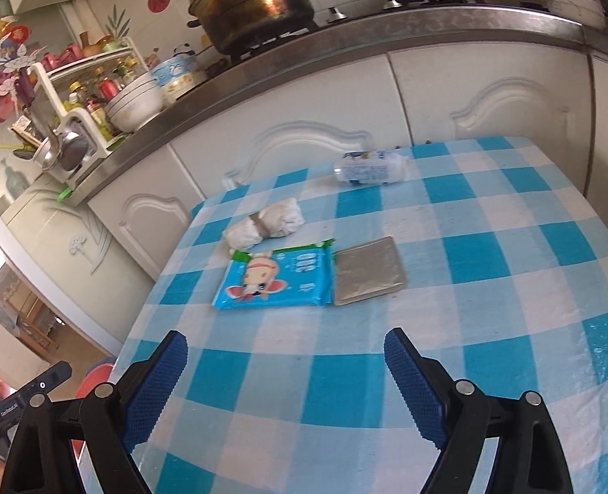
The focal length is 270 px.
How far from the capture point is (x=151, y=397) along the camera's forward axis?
0.230 feet

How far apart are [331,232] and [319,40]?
25.4cm

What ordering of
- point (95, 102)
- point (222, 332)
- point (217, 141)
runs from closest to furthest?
point (222, 332), point (217, 141), point (95, 102)

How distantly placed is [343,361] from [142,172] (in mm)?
552

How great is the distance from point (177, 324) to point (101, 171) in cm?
46.6

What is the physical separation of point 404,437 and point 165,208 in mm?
613

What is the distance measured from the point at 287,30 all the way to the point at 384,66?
0.295 m

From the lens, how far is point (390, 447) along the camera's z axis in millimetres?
125

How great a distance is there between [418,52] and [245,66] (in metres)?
0.245

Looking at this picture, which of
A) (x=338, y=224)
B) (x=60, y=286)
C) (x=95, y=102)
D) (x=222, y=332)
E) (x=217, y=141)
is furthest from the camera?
(x=60, y=286)

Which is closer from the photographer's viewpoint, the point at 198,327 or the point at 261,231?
the point at 198,327

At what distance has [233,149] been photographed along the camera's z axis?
0.442 m

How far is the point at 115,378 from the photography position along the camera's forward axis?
239mm

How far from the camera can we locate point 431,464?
0.350 feet

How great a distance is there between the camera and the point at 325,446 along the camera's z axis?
0.139 meters

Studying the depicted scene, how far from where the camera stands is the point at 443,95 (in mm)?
316

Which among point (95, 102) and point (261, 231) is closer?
point (261, 231)

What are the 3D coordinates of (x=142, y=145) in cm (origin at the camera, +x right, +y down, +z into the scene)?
(-30.6, -20.0, 42.7)

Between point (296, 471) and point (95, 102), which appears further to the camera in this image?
point (95, 102)

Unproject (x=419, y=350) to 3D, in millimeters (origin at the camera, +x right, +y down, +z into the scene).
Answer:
(82, 71, 167)

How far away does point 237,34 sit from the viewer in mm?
415

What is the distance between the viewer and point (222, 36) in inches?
16.92

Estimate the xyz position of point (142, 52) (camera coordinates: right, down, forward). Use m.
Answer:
(-0.606, -0.774, 0.702)
